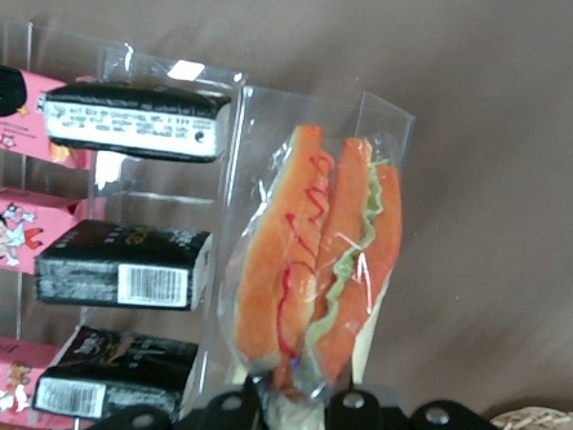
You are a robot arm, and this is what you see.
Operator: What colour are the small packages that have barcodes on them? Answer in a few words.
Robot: Mostly black, with white labels
Operator: Is the point at 306,84 set back farther from the camera than the sandwich at 316,265?
Robot: yes
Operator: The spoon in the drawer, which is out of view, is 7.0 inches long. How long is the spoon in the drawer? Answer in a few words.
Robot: 7.0 inches
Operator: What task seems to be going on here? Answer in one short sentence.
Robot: A gripper seems to be picking up or placing a wrapped food item beside some small packages.
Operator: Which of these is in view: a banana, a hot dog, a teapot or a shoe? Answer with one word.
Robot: Hotdog
